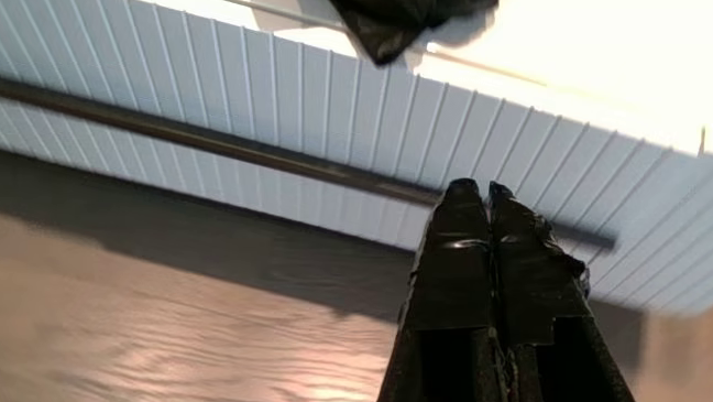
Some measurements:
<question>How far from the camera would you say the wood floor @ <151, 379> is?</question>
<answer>The depth is 80.4 centimeters.</answer>
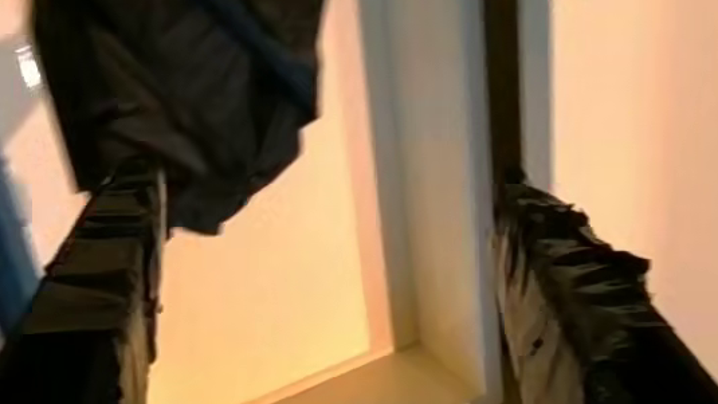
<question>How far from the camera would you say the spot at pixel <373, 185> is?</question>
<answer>The depth is 47.4 centimeters.</answer>
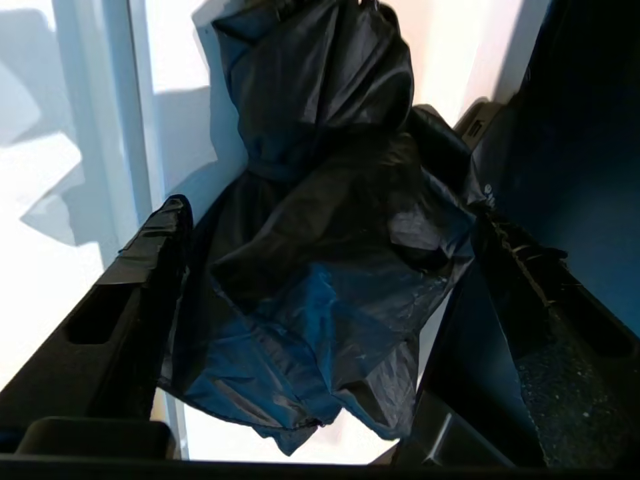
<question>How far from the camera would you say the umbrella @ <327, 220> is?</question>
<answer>The depth is 13.5 centimeters.</answer>
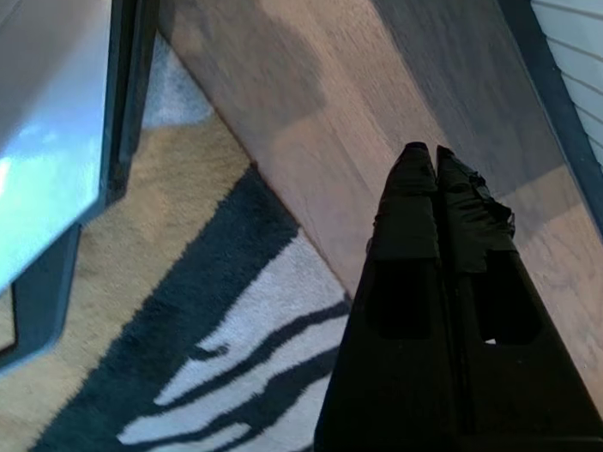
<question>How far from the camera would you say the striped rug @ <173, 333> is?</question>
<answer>The depth is 68.5 centimeters.</answer>
